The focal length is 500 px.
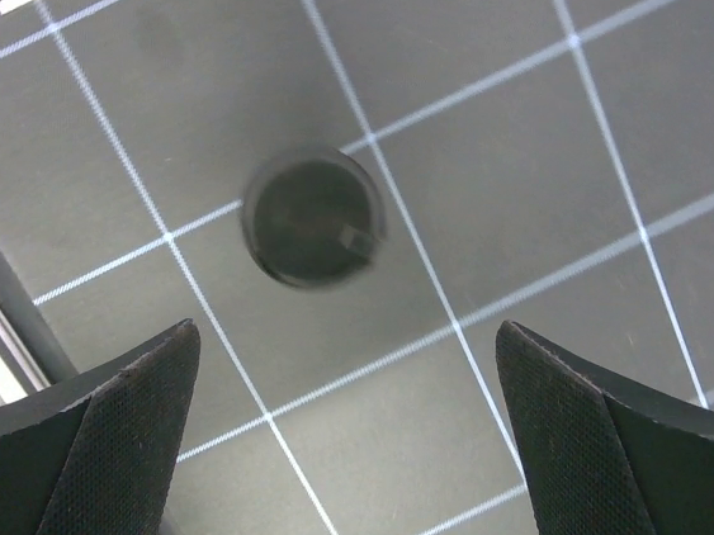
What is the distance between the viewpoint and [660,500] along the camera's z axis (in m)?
0.072

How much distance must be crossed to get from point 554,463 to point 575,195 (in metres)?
0.176

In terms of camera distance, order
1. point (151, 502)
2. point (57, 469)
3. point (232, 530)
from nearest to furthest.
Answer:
1. point (57, 469)
2. point (151, 502)
3. point (232, 530)

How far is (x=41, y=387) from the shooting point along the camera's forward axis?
0.802 feet

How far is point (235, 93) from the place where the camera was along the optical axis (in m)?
0.233

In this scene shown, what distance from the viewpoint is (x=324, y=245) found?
0.141 m

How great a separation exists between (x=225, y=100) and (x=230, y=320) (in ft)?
0.345

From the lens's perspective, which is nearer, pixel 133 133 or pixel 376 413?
pixel 133 133

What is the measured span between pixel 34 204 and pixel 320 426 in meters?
0.176

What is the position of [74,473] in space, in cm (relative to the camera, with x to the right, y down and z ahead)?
(-4.8, 3.5, 8.3)

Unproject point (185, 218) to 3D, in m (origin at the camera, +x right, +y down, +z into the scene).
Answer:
(-0.082, -0.023, 0.240)

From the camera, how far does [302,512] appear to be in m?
0.266

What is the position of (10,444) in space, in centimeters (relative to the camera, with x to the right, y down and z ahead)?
(-4.9, 2.5, 6.9)

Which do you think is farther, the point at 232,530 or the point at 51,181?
the point at 232,530

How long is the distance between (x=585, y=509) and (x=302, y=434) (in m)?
0.185

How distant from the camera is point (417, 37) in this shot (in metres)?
0.235

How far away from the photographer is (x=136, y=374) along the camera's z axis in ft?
0.355

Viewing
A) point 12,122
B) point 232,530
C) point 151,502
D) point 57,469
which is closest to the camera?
point 57,469

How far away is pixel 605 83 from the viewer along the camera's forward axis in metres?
0.244

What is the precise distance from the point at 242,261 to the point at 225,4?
0.118 metres

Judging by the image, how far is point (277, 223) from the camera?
0.451 feet

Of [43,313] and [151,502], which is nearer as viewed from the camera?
[151,502]

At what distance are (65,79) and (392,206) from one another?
162 mm
